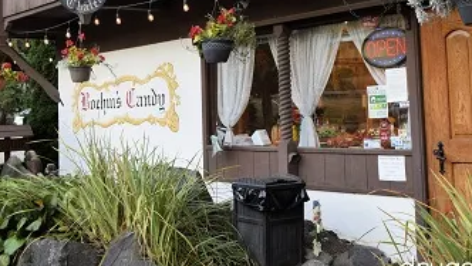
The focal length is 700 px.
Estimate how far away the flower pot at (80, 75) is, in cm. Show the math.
Opposite edges: (68, 69), (91, 69)
True size ≈ 30.2 cm
Apparent size = 91 − 68 = 23 px
Depth = focal length × true size ÷ apparent size = 700 × 30.2 ÷ 23 = 919.1 cm
